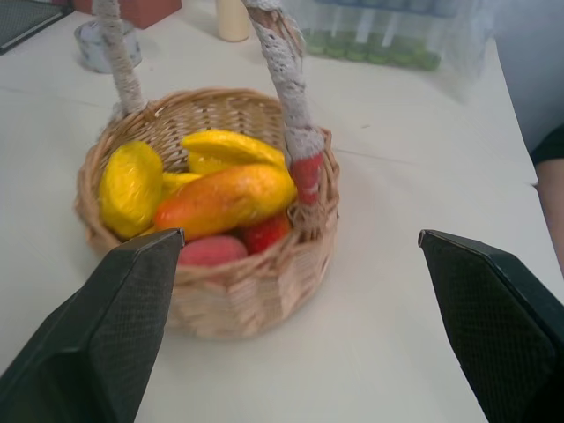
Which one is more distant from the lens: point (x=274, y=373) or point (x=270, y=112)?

Point (x=270, y=112)

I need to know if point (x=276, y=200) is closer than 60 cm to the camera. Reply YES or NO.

YES

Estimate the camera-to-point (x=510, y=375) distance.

6.3 cm

